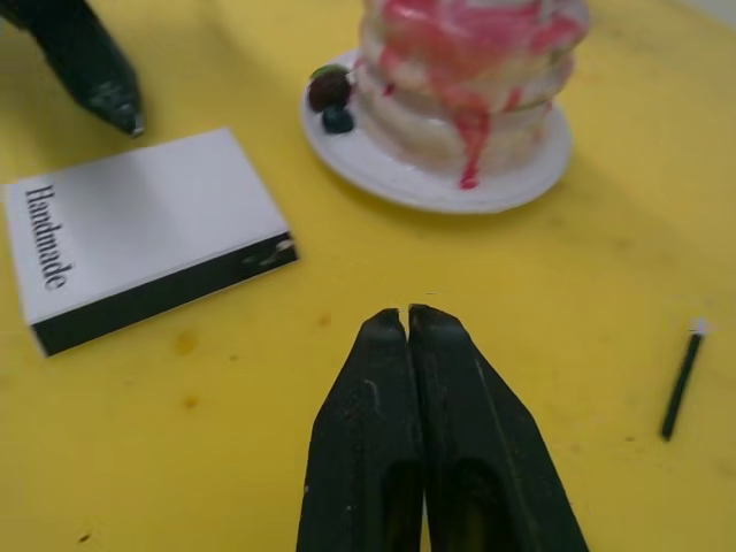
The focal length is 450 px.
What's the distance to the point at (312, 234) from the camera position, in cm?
17.1 centimeters
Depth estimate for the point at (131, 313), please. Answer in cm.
14.2 centimeters
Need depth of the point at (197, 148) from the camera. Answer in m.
0.179 meters
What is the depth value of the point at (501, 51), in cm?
14.2 centimeters
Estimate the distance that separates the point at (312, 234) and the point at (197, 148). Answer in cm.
5.9 centimeters
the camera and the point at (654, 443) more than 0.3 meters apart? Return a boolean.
false
